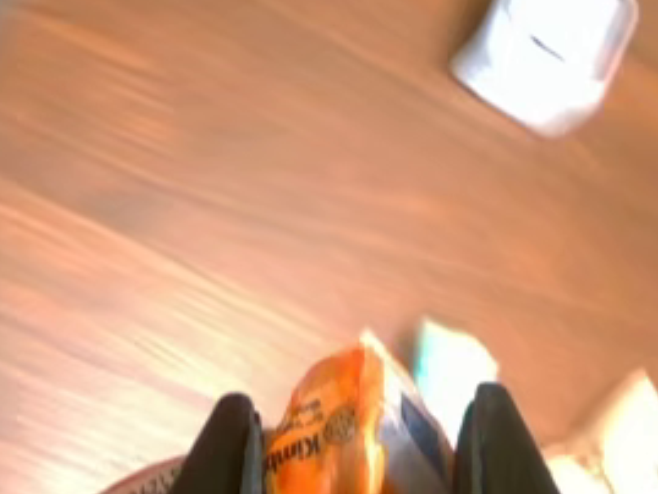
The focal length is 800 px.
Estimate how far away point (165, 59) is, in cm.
55.5
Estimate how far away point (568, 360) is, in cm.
61.2
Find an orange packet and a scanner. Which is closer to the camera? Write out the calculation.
Orange packet: at (341, 492), depth ≈ 7.6 cm
Scanner: at (546, 30), depth ≈ 62.9 cm
Comparison: 7.6 < 62.9
Closer to the camera: orange packet
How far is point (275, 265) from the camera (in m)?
0.537
